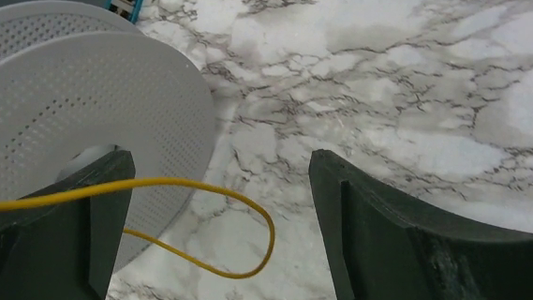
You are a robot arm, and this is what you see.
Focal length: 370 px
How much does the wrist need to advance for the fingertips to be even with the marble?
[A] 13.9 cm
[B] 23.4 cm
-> [A]
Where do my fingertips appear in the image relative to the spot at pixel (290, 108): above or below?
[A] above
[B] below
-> [B]
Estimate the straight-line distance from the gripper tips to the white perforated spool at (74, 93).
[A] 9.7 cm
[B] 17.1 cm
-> [A]
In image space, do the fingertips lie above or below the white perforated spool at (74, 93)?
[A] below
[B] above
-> [A]
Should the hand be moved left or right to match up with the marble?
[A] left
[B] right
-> [B]
